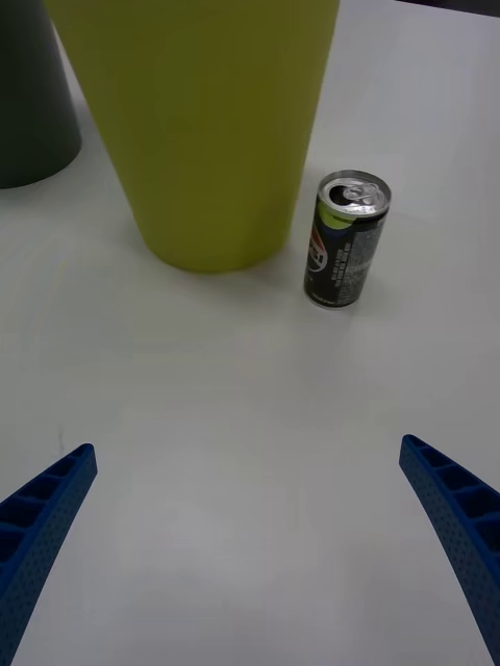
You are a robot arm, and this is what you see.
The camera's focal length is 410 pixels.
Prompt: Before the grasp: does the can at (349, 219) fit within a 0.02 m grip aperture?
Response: Nope.

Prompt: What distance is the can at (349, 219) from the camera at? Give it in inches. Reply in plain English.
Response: The distance from the camera to the can at (349, 219) is 10.9 in.

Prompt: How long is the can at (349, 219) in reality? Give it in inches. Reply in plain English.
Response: Physically, the can at (349, 219) is about 4.3 in in length.

